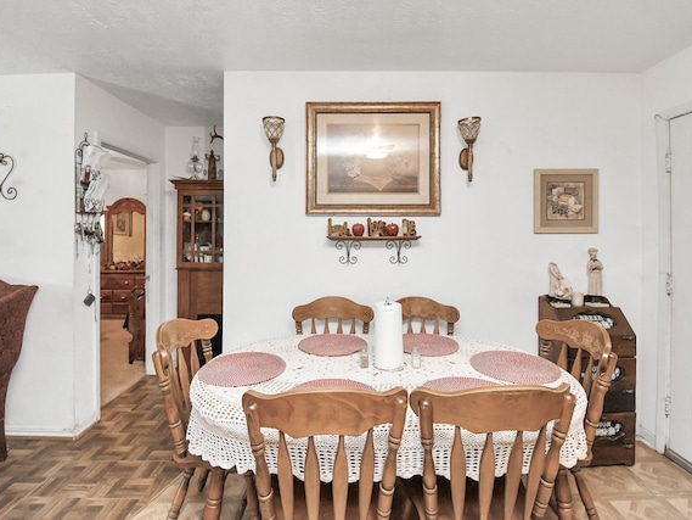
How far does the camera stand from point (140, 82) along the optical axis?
2954 mm

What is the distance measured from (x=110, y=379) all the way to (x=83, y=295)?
54.7 inches

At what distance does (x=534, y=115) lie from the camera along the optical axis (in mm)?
2801

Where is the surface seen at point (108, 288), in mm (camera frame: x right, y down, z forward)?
(-3819, 450, 6502)

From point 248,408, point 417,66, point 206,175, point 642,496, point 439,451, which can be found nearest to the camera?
point 248,408

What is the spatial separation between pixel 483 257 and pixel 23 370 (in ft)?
10.8

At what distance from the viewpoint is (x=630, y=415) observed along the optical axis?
2.42 m

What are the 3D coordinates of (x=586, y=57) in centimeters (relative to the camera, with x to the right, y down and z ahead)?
(152, -127, 256)

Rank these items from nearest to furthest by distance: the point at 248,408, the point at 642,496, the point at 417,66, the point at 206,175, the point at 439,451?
the point at 248,408 < the point at 439,451 < the point at 642,496 < the point at 417,66 < the point at 206,175

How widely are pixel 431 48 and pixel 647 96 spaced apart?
1.57 m

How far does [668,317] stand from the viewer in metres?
2.61

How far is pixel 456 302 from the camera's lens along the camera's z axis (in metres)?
2.82

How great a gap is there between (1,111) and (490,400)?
3.55m

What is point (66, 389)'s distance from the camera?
111 inches

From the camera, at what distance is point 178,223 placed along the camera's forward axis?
147 inches

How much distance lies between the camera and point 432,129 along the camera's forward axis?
275 centimetres

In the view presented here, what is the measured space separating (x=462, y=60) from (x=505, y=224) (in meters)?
1.11

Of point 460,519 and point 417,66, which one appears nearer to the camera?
point 460,519

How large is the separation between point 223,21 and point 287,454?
6.89 feet

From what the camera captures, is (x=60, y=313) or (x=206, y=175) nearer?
(x=60, y=313)

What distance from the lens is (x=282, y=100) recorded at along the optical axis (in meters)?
2.77

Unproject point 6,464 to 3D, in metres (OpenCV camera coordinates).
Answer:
(-2.05, 1.23, 2.44)

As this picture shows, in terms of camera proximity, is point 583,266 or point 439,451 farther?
point 583,266
